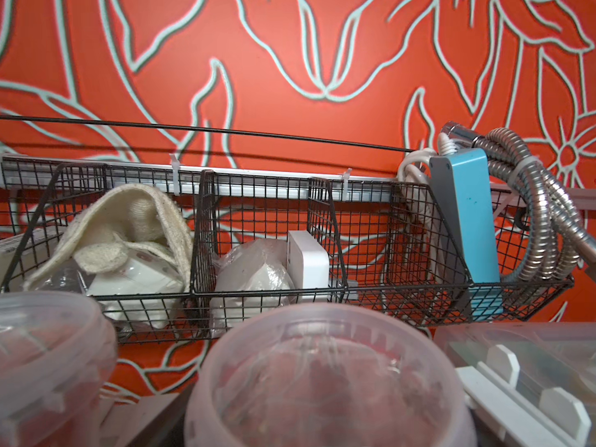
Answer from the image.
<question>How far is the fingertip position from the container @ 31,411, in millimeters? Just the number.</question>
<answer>74</answer>
